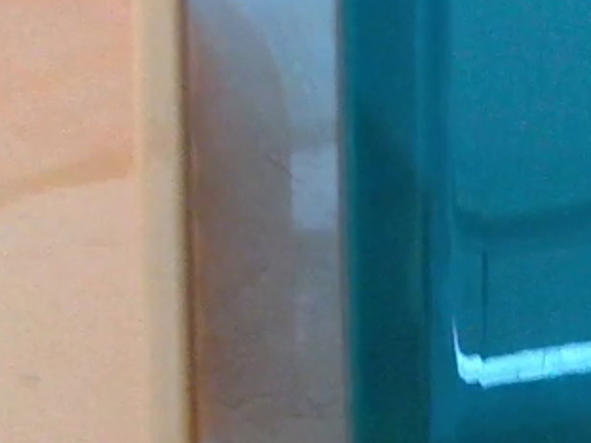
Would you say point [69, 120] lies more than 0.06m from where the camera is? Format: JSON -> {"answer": true}
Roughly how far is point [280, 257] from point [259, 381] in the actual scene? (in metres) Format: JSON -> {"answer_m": 0.025}
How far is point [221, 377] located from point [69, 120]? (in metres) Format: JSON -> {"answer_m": 0.057}
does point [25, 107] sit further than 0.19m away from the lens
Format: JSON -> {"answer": false}
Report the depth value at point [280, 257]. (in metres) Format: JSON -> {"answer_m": 0.149}
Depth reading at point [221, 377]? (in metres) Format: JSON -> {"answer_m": 0.149}
